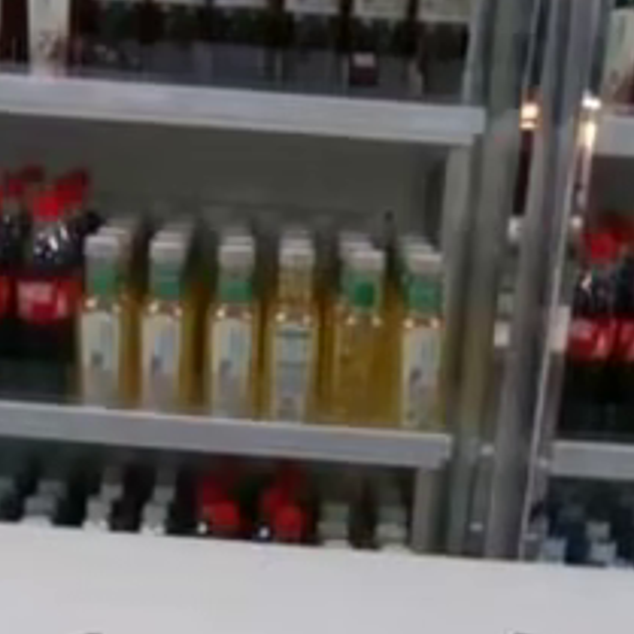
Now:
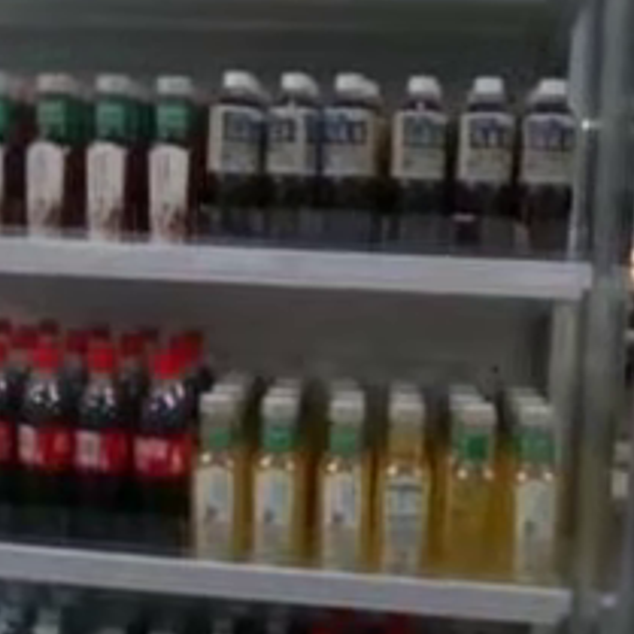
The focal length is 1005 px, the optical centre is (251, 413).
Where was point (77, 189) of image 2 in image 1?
out of view
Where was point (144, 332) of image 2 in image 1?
[26, 171]
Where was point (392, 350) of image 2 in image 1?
[285, 194]
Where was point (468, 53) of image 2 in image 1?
out of view
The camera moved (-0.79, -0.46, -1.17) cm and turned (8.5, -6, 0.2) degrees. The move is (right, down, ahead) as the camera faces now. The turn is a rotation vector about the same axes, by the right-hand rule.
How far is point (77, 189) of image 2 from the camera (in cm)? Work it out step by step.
Same point in image 1: out of view, so can't triangulate
Depth by eye ≈ 119.8 cm
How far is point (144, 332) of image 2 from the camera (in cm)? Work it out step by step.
Same point in image 1: (26, 171)
Lens distortion: small
Without the rotation = (26, 171) rotated by (-8.5, 6, -0.2) degrees = (138, 328)
Disparity in x = 138 − 144 = -6 px, too small to triangulate
Depth by eye ≈ 141.4 cm
